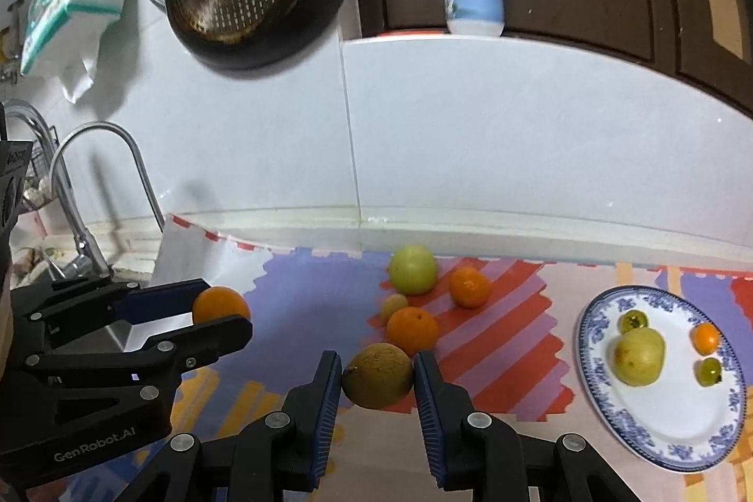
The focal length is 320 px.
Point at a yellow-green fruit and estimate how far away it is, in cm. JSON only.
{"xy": [376, 378], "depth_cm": 10.9}
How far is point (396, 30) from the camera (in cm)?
28.6
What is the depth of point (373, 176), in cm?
33.4
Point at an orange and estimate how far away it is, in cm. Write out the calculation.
Position in the image: (411, 329)
Edge pixels: (392, 315), (434, 345)
Apparent size = sqrt((434 - 392)^2 + (345 - 315)^2) = 52 px
Actual size: about 4.1 cm
Distance = focal length * actual size / apparent size = 320 * 4.1 / 52 = 25.2 cm
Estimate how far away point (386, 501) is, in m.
0.16
